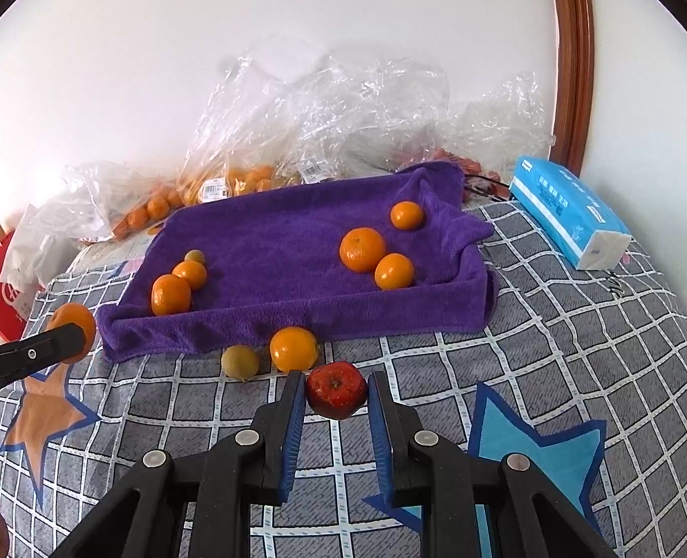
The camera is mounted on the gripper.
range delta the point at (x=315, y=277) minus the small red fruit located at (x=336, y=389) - 7.1 inches
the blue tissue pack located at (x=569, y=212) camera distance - 9.9 inches
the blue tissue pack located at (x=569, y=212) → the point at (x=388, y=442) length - 12.1 inches
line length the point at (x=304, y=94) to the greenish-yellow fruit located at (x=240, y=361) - 15.3 inches
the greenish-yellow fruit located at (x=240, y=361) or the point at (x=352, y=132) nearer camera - the greenish-yellow fruit located at (x=240, y=361)
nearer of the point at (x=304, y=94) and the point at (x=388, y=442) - the point at (x=388, y=442)
